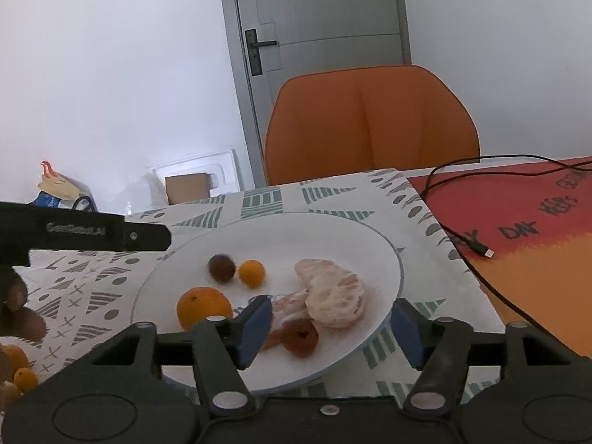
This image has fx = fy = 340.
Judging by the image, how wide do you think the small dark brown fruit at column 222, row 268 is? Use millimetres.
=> 26 millimetres
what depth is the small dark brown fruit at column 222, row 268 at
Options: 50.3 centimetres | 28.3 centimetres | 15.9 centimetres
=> 28.3 centimetres
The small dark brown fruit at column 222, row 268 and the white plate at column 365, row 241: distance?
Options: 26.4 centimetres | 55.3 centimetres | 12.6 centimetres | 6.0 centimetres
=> 12.6 centimetres
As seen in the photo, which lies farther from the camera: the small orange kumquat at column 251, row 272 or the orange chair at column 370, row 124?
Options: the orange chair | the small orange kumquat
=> the orange chair
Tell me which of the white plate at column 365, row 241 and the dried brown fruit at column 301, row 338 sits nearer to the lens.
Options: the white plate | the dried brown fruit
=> the dried brown fruit
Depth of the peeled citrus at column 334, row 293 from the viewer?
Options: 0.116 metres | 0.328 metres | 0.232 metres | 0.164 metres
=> 0.232 metres
